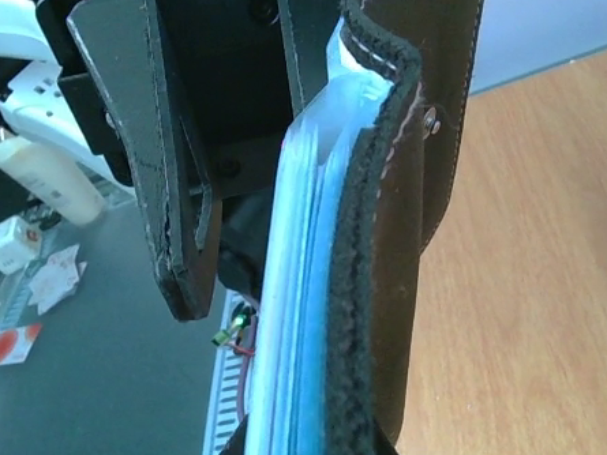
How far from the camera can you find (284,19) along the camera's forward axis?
123 millimetres

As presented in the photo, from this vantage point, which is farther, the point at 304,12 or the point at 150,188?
the point at 304,12

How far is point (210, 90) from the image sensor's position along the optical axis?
5.98 inches

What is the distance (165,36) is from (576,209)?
0.42 metres

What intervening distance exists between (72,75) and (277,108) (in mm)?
60

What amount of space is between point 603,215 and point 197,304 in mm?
443

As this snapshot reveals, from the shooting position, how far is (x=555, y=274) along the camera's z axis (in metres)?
0.43

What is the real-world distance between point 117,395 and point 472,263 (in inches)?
14.82

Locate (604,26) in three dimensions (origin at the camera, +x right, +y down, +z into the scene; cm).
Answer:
(35.3, -23.6, 63.3)

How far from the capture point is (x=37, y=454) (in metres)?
0.54

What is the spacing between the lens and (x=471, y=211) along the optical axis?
510 mm

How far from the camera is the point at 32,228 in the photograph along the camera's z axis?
32.14 inches

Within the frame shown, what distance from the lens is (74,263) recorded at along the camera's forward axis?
729mm

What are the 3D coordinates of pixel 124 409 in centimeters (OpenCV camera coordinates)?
(-17.9, 18.3, 52.9)

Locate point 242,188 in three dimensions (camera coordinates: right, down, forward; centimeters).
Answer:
(-2.0, -1.2, 17.2)

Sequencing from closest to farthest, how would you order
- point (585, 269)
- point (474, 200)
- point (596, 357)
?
1. point (596, 357)
2. point (585, 269)
3. point (474, 200)

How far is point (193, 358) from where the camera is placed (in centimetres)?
53.5

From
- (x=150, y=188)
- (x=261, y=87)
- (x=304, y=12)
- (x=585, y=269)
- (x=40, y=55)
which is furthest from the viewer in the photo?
(x=585, y=269)

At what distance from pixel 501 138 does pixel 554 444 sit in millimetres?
318

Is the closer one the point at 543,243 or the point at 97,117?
the point at 97,117

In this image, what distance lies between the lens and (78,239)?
2.574ft
